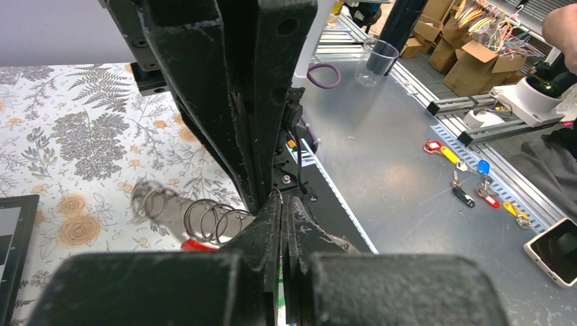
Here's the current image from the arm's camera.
Q1. what depth is pixel (x=229, y=57) at
Say it as you would aloud.
A1. Four inches

Q2. Distance, pixel (x=353, y=191) to pixel (x=394, y=28)? Say it as you would aloud.
A2. Eighteen inches

Q3. Can you measure pixel (x=229, y=57) to pixel (x=513, y=196)? Say it as you would aloud.
A3. Twenty-seven inches

Q4. What's the depth of pixel (x=43, y=268) in this frame? Say it as you would aloud.
A4. Thirteen inches

Q5. Looking at this photo, would you say pixel (x=513, y=196) is nearer to the camera than pixel (x=394, y=28)? Return a boolean.
A5. True

